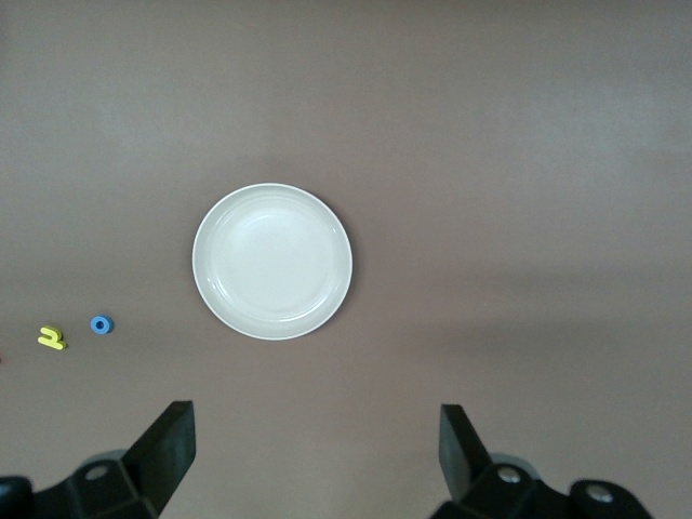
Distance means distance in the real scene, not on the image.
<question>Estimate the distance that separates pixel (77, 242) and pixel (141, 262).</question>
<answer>Straight line: 8.7 centimetres.</answer>
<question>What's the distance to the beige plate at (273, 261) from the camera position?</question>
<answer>54.2 centimetres or so.</answer>
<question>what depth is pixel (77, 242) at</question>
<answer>Somewhere near 54.4 centimetres.</answer>
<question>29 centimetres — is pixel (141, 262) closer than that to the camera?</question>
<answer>no</answer>
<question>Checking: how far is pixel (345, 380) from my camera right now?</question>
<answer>Maybe 57.8 centimetres.</answer>
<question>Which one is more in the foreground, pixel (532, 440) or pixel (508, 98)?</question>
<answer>Pixel (508, 98), I think.</answer>
